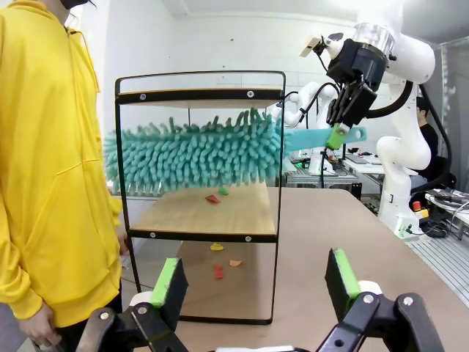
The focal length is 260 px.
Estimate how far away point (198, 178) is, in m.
0.343
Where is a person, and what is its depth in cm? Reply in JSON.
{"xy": [51, 183], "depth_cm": 37.7}
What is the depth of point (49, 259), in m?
0.378
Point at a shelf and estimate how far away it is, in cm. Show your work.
Pixel: (205, 213)
Edge pixels: (150, 207), (270, 207)
Apparent size = 270 − 150 = 120 px
Actual size ≈ 19.5 cm
Depth = focal length × actual size ÷ apparent size = 260 × 19.5 ÷ 120 = 42.2 cm
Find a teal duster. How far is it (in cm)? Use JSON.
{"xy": [194, 154], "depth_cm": 33.0}
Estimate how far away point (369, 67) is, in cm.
32.8
